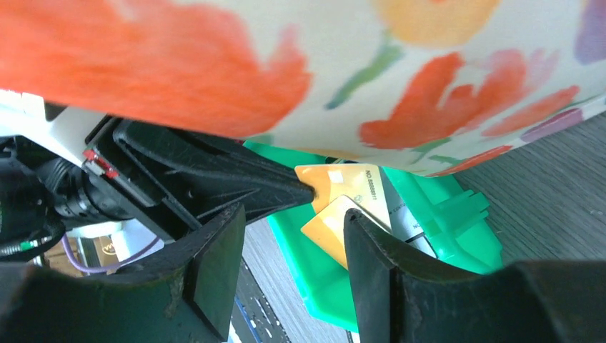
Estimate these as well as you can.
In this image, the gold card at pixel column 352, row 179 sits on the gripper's right.
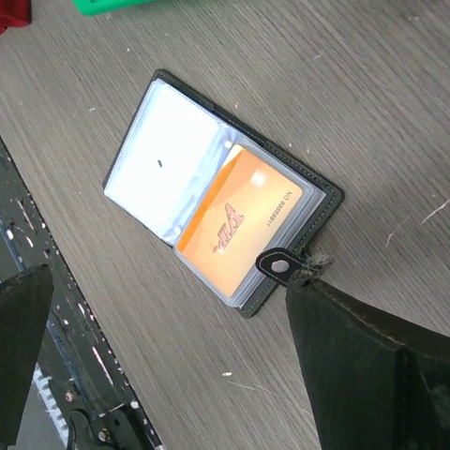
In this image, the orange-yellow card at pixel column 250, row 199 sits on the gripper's right.
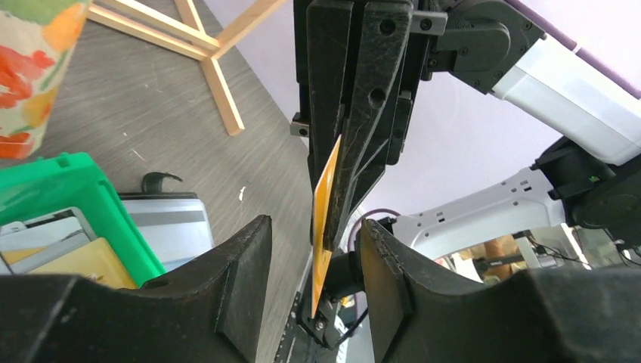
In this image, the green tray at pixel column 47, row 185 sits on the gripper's left.
